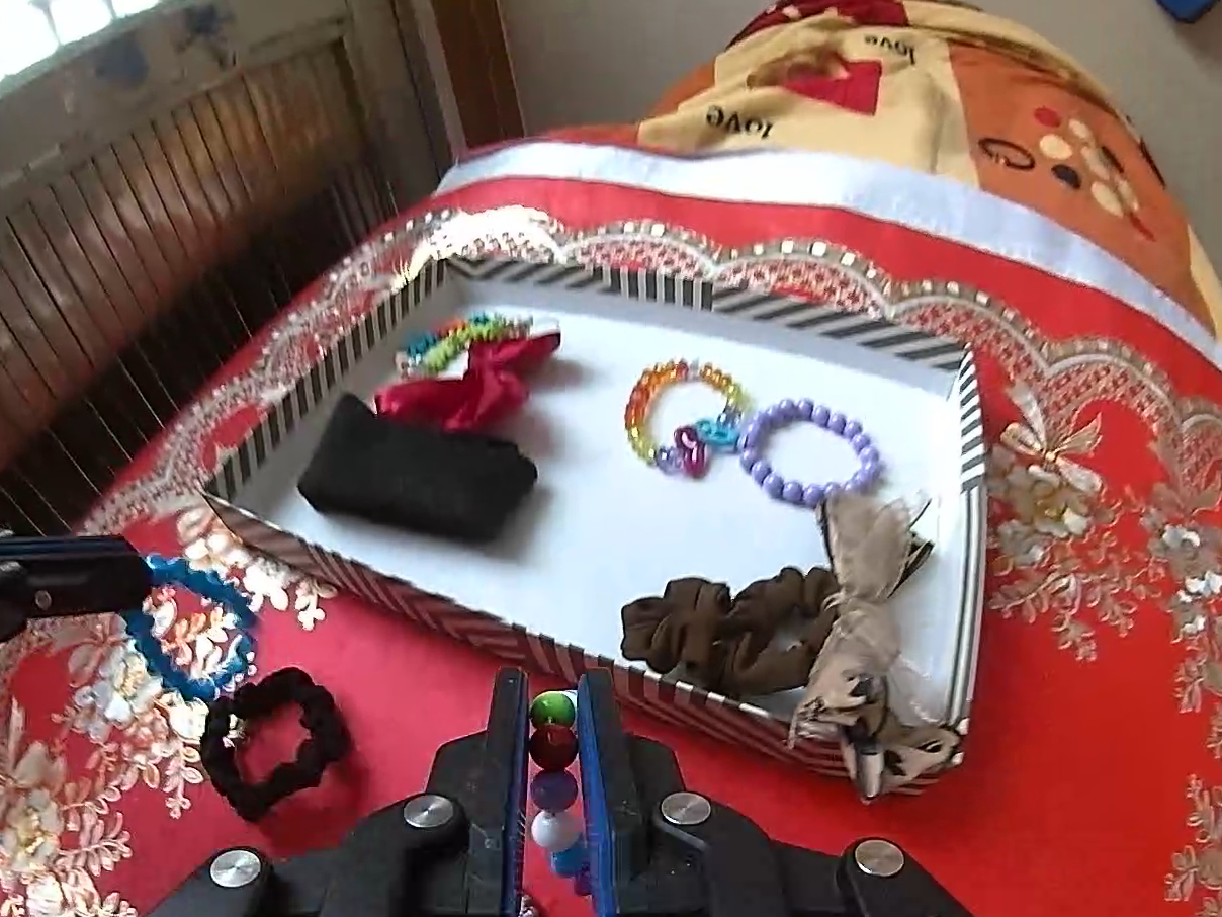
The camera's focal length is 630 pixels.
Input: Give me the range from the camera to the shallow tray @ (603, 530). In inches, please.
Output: 10.3in
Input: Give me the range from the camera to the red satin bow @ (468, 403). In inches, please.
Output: 11.6in
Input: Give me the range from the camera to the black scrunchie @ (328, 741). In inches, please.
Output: 8.1in
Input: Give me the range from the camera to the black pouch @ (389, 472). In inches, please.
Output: 10.4in
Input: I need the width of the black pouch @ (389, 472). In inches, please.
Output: 1.8in
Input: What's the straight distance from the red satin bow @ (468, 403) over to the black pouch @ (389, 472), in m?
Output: 0.056m
